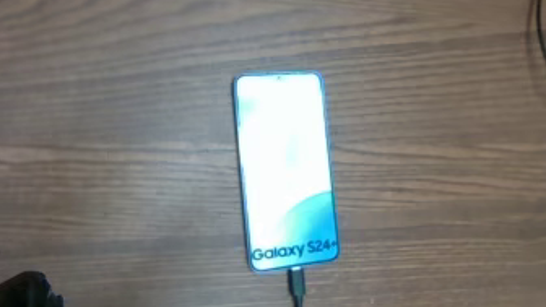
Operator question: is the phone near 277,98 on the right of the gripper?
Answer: No.
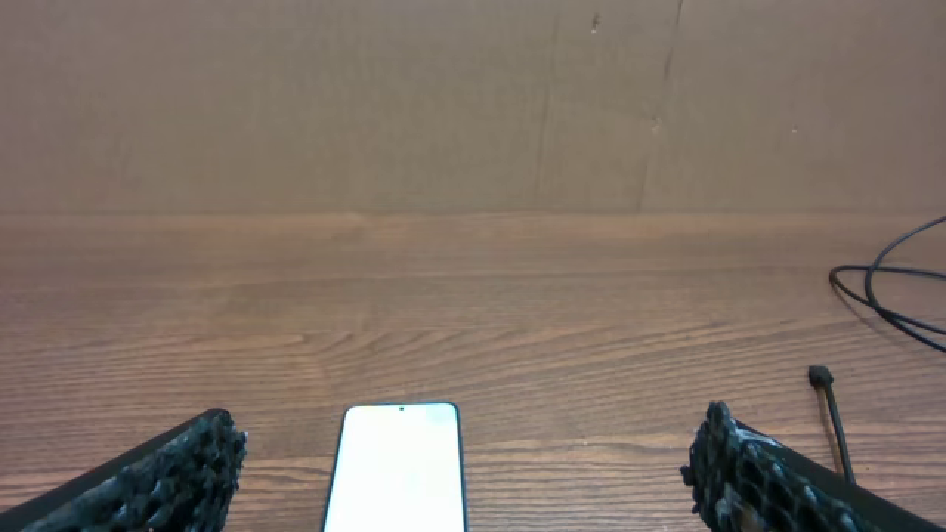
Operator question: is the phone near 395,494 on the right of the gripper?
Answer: No.
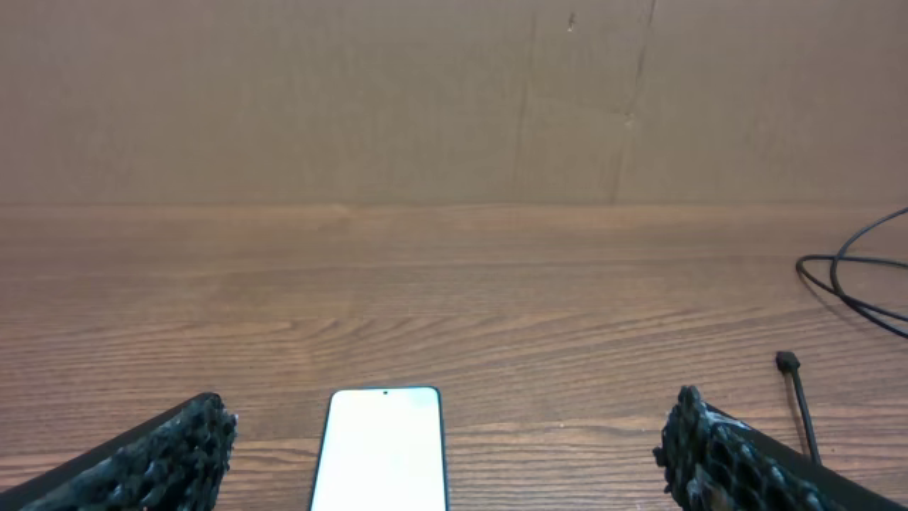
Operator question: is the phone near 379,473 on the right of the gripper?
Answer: No.
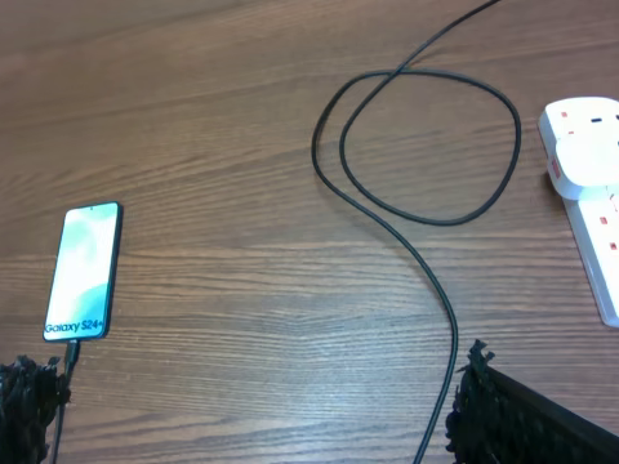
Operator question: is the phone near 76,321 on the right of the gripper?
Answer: No.
